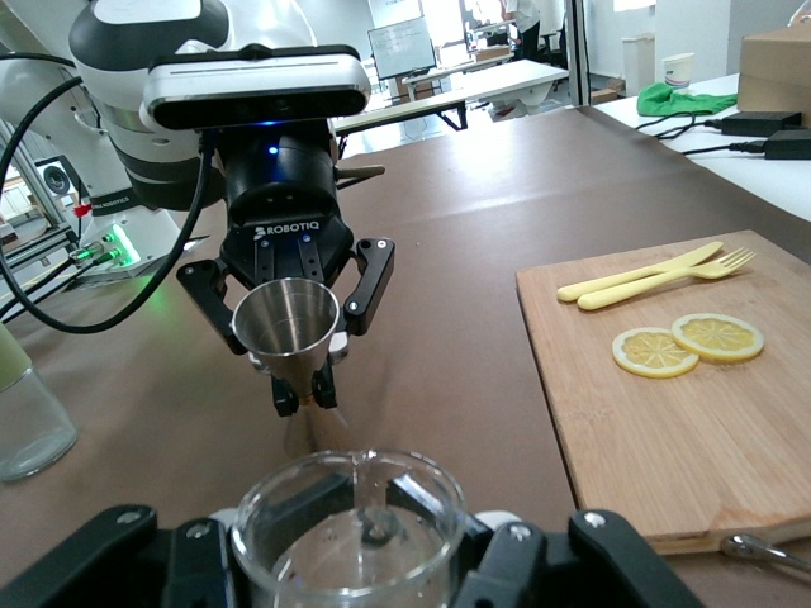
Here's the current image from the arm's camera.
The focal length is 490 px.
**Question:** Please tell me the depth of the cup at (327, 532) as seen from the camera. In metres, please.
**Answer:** Approximately 0.12 m.

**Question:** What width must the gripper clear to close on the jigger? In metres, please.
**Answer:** Approximately 0.05 m.

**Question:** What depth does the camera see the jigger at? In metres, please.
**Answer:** Approximately 0.25 m.

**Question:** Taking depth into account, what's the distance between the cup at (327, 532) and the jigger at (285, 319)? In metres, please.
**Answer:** Approximately 0.14 m.

